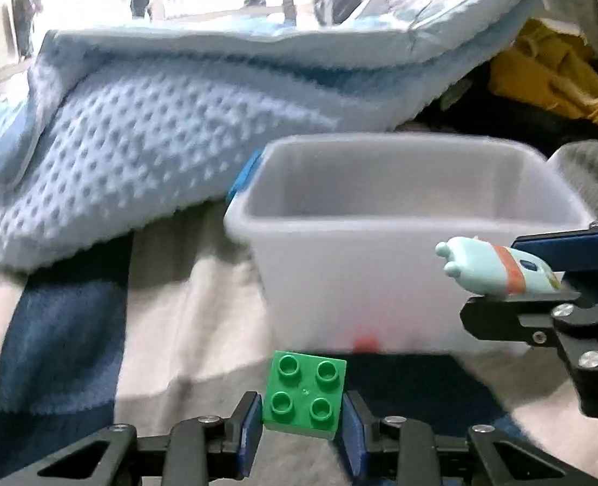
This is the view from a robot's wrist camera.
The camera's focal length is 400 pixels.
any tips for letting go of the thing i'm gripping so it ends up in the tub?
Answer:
get it over the open top and past the rim before opening the jaws.
Does the spot at pixel [516, 258] fall at a range of less than 91 mm from the camera? Write 1 for yes and 0 for no.
Answer:
0
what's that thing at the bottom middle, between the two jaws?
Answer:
a green toy building brick
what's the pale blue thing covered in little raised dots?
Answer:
a bumpy blanket
Give me the range from the camera to the bumpy light blue blanket at [126, 141]. Report lengths in mm. No need to be exact. Tell me briefly.
Answer:
Its depth is about 378 mm.
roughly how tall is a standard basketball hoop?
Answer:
10 feet, about 3 metres
How much distance separates the camera from the green building brick at [304, 394]? Report lengths in mm. No need to be exact. Tell me briefly.
Answer:
147 mm.
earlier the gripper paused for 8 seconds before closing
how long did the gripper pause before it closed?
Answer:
8 seconds
